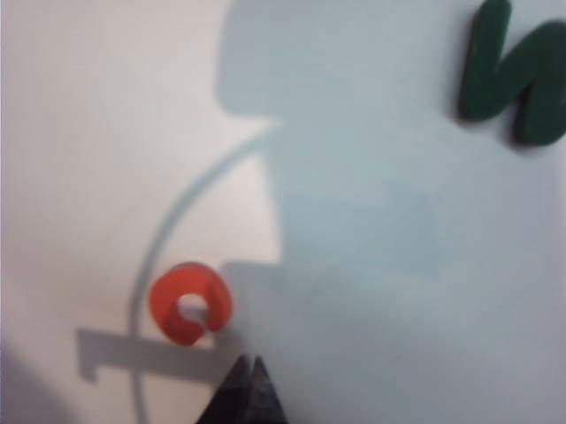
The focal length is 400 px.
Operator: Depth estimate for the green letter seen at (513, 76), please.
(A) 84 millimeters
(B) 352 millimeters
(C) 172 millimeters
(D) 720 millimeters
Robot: A
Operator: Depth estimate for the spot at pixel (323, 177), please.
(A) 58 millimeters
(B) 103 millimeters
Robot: B
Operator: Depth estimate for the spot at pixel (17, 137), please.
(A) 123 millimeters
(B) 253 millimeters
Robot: A
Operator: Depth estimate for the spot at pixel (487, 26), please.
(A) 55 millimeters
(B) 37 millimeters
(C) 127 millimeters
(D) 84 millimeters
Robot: D
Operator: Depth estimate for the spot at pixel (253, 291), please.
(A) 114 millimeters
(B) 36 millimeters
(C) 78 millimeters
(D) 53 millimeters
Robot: A
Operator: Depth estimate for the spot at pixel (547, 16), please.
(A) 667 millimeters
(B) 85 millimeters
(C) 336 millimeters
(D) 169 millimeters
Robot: B
